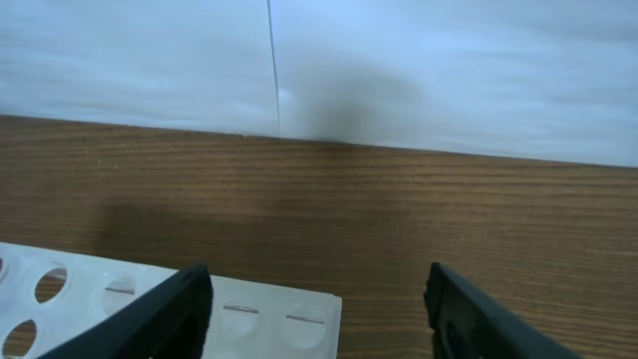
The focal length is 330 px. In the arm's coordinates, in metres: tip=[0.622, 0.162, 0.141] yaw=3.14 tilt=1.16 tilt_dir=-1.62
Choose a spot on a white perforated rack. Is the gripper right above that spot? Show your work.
White perforated rack: pixel (273, 322)
Where the gripper would land: (316, 315)
Error right in the image ≈ -0.019 m
Error up in the image ≈ -0.004 m
Image right, in the arm's axes = (cos(yaw), sin(yaw)) = (cos(3.14), sin(3.14)) = (-1.000, 0.002)
Image up, in the arm's axes = (-sin(yaw), cos(yaw)) = (-0.002, -1.000)
Move = error right · image right + error up · image up = -0.019 · (-1.000, 0.002) + (-0.004) · (-0.002, -1.000) = (0.019, 0.004) m
Target = tip + move = (0.622, 0.162) + (0.019, 0.004) = (0.641, 0.166) m
Distance to move = √(0.019² + 0.004²) = 0.019 m
Lined up (within 0.02 m)? 0.019 < 0.02, so yes
